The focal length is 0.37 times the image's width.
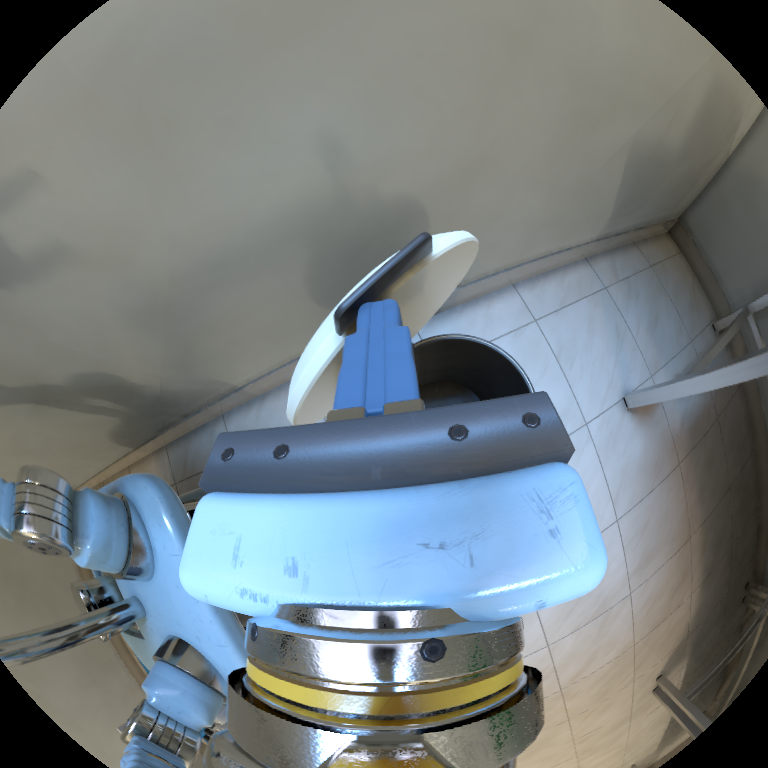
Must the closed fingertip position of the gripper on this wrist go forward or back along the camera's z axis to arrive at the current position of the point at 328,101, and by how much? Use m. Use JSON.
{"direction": "forward", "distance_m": 0.022}

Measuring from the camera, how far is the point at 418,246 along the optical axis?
13.5 cm

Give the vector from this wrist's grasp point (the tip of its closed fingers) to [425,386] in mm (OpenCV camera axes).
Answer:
(105, 39, 562)

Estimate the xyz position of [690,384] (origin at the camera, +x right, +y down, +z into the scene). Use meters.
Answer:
(0.673, 0.001, 0.363)

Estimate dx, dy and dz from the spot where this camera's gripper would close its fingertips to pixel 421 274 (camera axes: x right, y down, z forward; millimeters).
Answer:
(24, -36, 17)

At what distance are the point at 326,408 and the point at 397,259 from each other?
7.38 inches

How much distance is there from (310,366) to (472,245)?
0.162 m

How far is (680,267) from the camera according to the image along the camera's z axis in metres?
0.660

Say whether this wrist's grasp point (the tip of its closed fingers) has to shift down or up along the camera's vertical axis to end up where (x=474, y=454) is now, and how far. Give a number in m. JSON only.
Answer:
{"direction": "down", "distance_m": 0.047}

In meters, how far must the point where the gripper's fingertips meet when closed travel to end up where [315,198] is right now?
0.254

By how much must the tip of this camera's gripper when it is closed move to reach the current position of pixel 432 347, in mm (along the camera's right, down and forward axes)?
(75, -24, 281)

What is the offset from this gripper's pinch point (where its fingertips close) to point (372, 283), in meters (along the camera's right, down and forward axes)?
(-0.005, -0.017, -0.017)

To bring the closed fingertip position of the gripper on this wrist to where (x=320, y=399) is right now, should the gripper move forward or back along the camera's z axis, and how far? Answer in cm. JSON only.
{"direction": "forward", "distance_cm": 7.7}

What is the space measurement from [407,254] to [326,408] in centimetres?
19.0

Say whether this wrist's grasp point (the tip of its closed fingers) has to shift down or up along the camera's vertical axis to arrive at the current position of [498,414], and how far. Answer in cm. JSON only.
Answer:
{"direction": "down", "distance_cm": 3.9}

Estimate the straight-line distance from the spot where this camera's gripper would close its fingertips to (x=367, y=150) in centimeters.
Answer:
25.3

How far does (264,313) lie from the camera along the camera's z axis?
0.471 metres

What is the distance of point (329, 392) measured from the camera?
0.235 m

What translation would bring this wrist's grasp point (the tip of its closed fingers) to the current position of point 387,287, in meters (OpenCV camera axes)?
(0.003, -0.021, 0.002)

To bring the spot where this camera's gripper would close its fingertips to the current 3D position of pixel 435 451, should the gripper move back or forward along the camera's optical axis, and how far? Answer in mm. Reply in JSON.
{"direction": "back", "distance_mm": 91}
